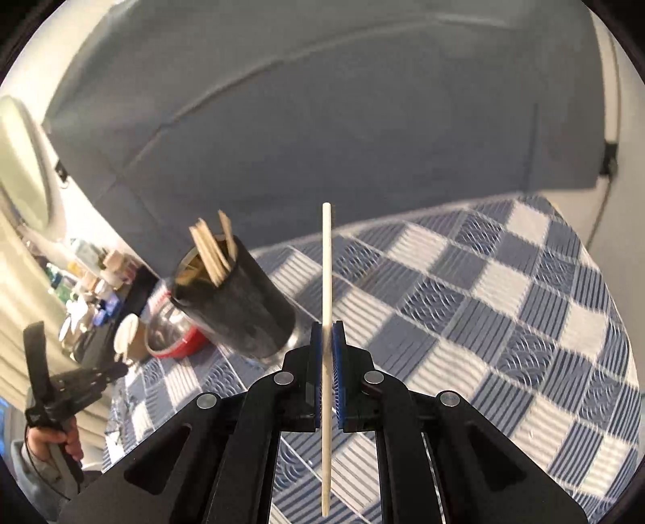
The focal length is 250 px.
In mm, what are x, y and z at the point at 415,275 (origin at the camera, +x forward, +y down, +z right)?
(339, 10, 136)

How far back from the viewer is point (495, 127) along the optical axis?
0.848 ft

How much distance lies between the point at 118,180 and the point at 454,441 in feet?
1.997

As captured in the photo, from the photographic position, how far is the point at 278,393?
72mm

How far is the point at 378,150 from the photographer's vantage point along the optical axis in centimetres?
32.6

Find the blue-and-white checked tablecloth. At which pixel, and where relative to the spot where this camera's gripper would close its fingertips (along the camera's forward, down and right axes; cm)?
[484,302], offset (14.0, 0.7, 21.0)

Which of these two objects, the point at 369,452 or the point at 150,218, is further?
the point at 150,218

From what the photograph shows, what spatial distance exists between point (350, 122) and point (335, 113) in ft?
0.081

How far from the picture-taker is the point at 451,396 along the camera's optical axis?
6.5cm

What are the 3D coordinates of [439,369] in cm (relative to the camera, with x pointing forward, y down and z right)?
(24.5, 11.5, 13.5)

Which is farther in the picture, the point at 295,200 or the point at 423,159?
the point at 295,200

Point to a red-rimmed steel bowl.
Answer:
(177,335)

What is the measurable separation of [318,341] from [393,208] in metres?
0.351

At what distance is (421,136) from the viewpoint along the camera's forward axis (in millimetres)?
298

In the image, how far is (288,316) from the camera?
32.8 cm

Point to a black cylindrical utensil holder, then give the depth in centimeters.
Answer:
[238,310], 25.2 centimeters

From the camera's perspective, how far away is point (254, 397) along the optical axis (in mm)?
68

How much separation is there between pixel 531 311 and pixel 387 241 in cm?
25.4

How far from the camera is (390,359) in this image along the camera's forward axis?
0.277 m

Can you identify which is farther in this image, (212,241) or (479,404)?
(212,241)
